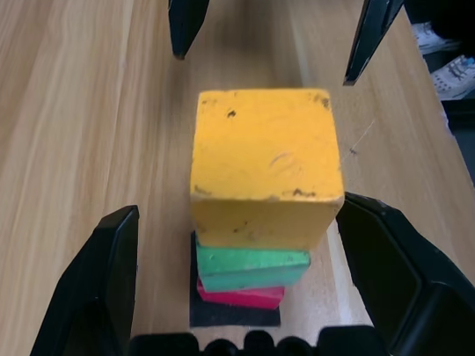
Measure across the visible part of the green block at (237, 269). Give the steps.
Actual span ≈ 4.1 cm
Opposite edges: (198, 266), (302, 274)
Apparent span = √((302 - 198)² + (274 - 266)²) = 104 px
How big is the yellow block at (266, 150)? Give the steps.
Actual span ≈ 5.2 cm
Opposite edges: (266, 90), (266, 248)
Apparent span = 248 - 90 = 158 px
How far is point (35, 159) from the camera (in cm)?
24.5
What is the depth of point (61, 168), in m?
0.240
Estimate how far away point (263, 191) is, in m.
0.093
